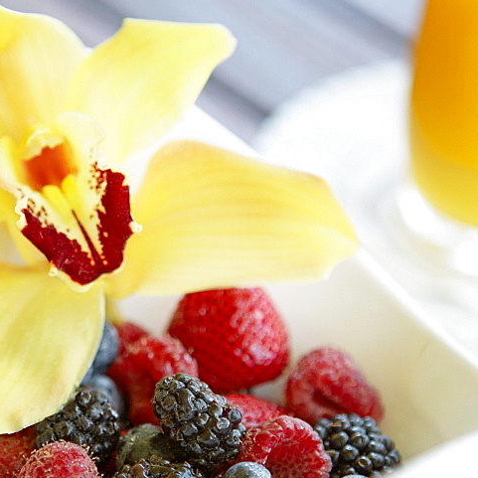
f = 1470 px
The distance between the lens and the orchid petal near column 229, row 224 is 330 millimetres.
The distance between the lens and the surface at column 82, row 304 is 322 millimetres.
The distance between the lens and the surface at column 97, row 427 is 306 millimetres.
